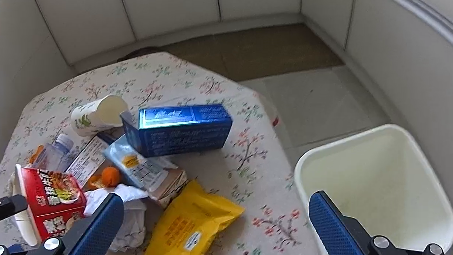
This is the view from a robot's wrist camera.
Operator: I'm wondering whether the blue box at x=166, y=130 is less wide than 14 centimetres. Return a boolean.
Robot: True
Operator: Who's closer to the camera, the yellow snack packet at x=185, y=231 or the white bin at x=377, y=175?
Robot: The yellow snack packet
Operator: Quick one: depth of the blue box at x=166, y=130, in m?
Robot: 0.255 metres
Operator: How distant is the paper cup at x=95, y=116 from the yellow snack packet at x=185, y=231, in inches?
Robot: 7.8 inches
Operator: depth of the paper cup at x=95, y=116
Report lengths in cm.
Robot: 29.0 centimetres
